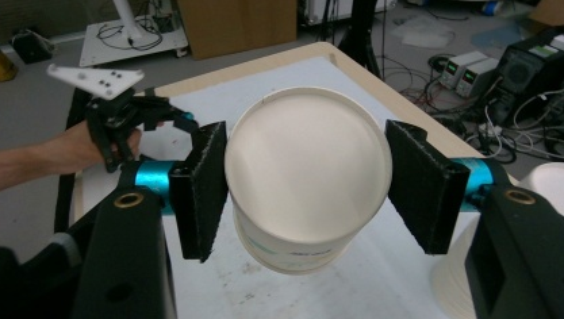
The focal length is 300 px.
> How much distance lies between pixel [414, 161] and pixel [373, 41], point to point, in meters?
That's roughly 2.360 metres.
> Can you see the cup? Return a boolean.
True
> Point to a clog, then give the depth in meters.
I can't spot any clog.
